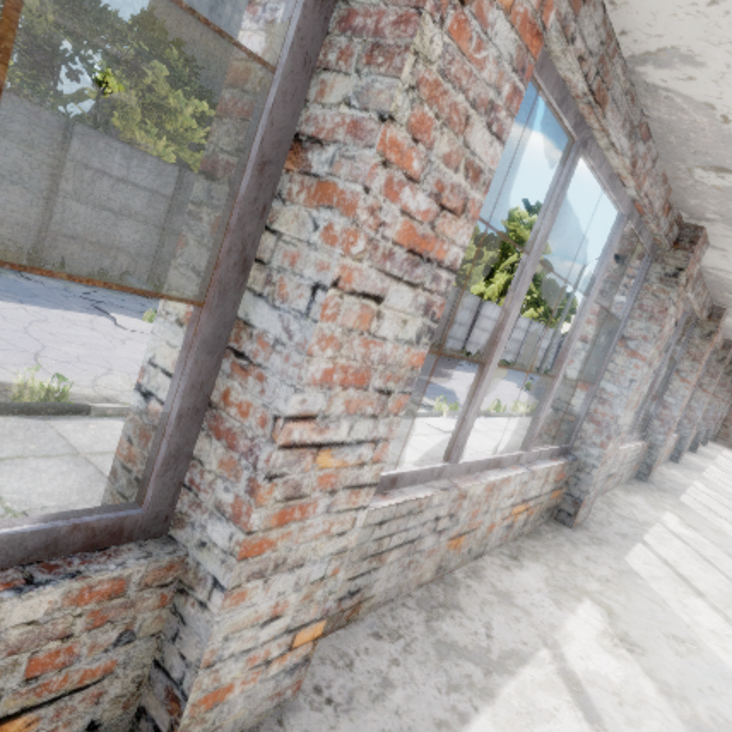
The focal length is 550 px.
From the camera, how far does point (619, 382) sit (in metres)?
5.15

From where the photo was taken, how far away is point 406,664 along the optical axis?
8.64 ft

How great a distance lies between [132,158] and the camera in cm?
1594

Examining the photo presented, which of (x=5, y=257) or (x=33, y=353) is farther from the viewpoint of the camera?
(x=5, y=257)

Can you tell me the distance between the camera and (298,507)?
5.82 ft

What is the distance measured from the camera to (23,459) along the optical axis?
19.1 ft

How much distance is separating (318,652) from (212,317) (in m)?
1.73

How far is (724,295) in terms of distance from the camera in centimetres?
740

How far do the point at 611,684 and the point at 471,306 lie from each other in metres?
30.5

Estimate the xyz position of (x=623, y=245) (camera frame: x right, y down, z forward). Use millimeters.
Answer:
(2590, -1204, 5242)

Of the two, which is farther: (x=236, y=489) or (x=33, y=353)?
(x=33, y=353)

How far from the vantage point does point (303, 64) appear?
1.57 m

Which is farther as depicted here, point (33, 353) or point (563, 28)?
point (33, 353)

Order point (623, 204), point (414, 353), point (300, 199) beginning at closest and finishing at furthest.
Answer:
point (300, 199) → point (414, 353) → point (623, 204)

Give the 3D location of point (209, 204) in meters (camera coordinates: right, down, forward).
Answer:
(-0.49, -0.51, 1.85)

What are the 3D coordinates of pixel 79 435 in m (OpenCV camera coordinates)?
(-3.23, 0.81, 6.72)

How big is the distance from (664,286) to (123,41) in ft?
66.4

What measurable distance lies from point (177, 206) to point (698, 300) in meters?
14.9

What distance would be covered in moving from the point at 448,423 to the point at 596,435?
865 cm

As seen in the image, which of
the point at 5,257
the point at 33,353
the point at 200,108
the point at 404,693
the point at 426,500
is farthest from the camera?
the point at 200,108

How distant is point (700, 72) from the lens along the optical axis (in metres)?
2.57

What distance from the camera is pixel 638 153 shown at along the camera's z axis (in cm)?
339

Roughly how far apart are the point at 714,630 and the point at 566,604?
149 centimetres
